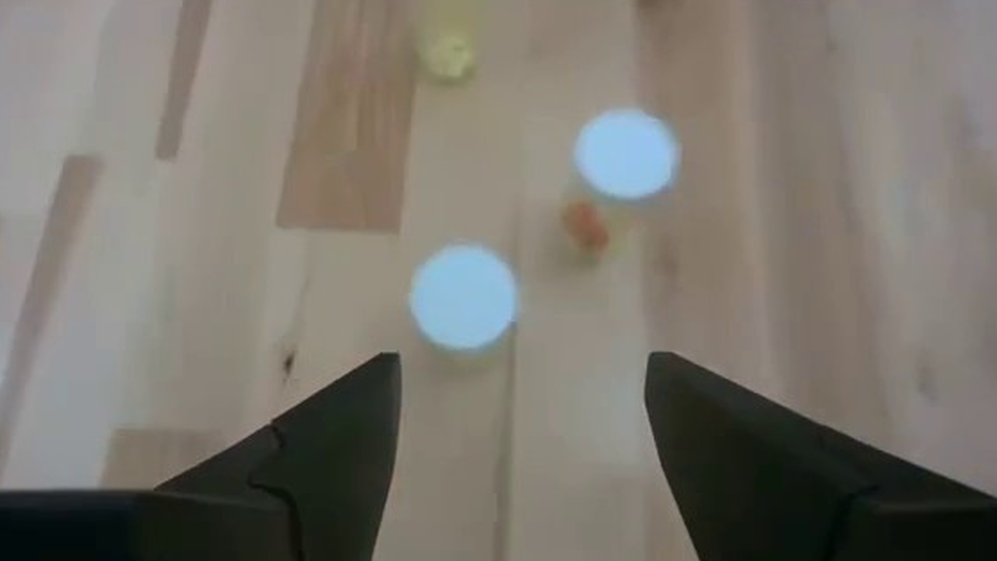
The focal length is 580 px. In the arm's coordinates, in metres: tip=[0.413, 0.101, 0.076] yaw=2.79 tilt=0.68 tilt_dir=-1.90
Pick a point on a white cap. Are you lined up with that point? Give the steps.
White cap: at (461, 297)
Going straight down, the gripper lands at: (509, 414)
Gap right in the picture: about -0.014 m
Gap up in the picture: about 0.023 m
Picture right, in the arm's axes = (cos(yaw), sin(yaw)) = (cos(2.79), sin(2.79)) = (-0.939, 0.344)
Picture up, in the arm's axes = (-sin(yaw), cos(yaw)) = (-0.344, -0.939)
Move = gap right * picture right + gap up * picture up = -0.014 * (-0.939, 0.344) + 0.023 * (-0.344, -0.939) = (0.005, -0.026) m
New position = tip + move = (0.413, 0.101) + (0.005, -0.026) = (0.418, 0.075) m
Length of the move = sqrt(0.005^2 + (-0.026)^2) = 0.026 m
Lined up (within 0.02 m)? 0.026 >= 0.02, so no
